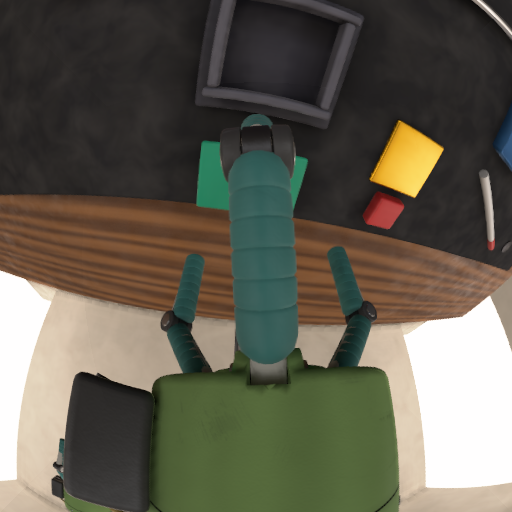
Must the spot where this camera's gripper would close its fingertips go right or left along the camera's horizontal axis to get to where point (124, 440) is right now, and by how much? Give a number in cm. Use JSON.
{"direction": "left", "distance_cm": 3.4}

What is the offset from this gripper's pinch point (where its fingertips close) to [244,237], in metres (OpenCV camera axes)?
(-0.007, 0.017, -0.090)

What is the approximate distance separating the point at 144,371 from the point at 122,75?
2258mm

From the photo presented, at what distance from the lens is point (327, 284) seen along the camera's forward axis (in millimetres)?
409

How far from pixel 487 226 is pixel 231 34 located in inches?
19.03

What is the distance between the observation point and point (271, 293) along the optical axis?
4.0cm

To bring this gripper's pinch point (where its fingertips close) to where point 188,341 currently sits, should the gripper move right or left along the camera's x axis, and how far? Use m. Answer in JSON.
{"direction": "left", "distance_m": 0.040}

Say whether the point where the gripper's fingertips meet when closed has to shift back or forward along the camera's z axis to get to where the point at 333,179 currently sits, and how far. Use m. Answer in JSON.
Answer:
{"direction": "forward", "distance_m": 0.091}

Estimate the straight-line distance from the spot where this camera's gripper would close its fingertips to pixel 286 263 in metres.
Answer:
0.092

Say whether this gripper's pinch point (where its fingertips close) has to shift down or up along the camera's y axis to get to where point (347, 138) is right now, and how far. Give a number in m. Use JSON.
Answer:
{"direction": "up", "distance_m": 0.096}

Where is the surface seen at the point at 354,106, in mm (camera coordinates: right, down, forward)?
(92, -139, 158)

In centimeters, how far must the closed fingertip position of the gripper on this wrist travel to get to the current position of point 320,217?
15.5

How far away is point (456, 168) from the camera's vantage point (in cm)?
18.8

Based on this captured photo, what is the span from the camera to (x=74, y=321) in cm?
181.2

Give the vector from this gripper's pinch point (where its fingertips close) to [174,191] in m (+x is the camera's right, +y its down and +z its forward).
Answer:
(-0.097, -0.053, 0.101)

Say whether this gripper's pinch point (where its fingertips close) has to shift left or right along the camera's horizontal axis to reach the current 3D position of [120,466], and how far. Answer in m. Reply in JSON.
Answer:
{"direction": "left", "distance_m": 0.035}

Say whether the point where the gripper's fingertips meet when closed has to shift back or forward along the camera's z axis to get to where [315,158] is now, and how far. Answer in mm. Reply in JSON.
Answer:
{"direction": "forward", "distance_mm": 73}

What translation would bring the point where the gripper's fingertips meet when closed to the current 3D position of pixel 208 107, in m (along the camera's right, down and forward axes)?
(-0.047, -0.113, 0.033)

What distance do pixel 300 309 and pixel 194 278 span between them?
391 millimetres

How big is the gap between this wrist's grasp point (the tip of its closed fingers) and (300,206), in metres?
0.135
